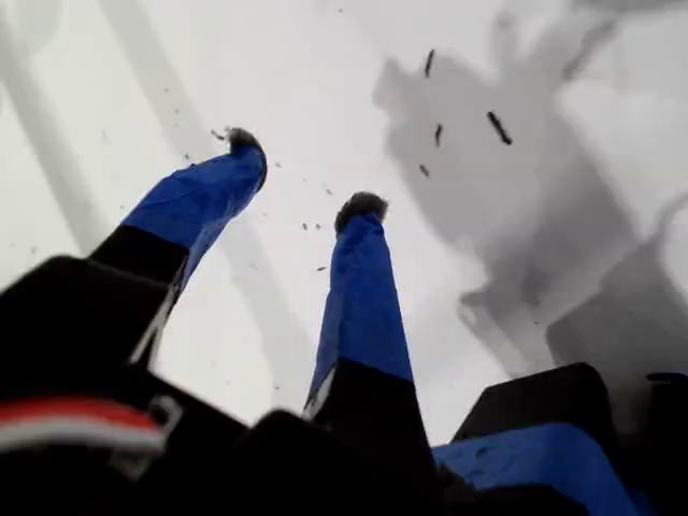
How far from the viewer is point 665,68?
0.18 m

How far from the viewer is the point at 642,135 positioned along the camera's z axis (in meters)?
0.19

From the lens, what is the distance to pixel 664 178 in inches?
7.32
